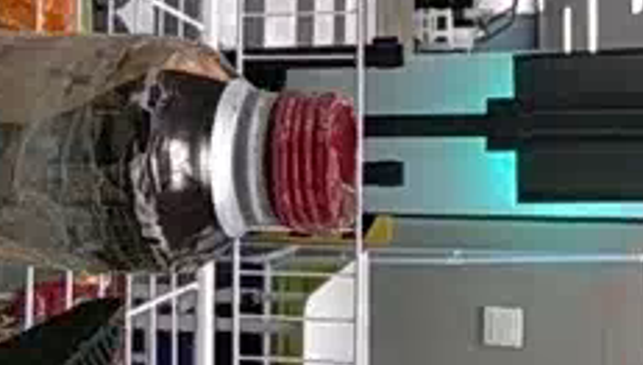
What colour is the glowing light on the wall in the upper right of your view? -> The glow is teal, a blue-green colour.
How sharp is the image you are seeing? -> Somewhat blurry and low-resolution
Is the gap between the camera and the surface at (499, 98) smaller than 0.6 metres? Return JSON. -> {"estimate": false}
Depth order question: does the surface at (485, 321) come after the red-capped bottle near (54, 149) going away from the camera? Return JSON. -> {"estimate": true}
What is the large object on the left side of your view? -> It is a bottle with a red cap, lying sideways in the picture.
Can you tell me whether the surface at (463, 40) or the surface at (480, 268) is closer to the camera? Return JSON. -> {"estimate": "surface at (480, 268)"}
From this vantage point, how far off is the surface at (552, 96) (metres)? Return JSON. -> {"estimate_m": 1.22}
